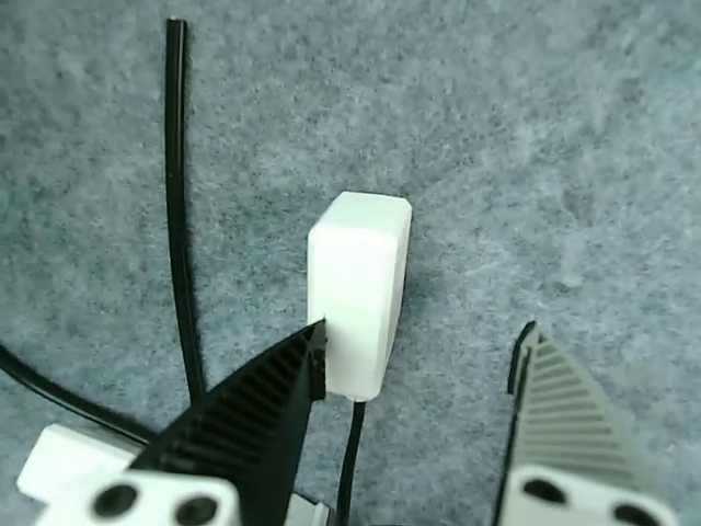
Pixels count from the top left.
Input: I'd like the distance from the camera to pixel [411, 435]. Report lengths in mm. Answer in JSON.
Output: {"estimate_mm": 156}
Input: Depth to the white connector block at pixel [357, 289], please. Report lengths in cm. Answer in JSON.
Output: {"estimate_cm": 12.0}
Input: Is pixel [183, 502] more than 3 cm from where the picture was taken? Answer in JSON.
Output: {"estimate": true}
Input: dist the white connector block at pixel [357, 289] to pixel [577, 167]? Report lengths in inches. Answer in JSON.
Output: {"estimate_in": 2.4}
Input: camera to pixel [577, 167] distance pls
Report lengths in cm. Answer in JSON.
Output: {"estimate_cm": 12.2}
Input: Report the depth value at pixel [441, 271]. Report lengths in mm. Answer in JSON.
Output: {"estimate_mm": 135}
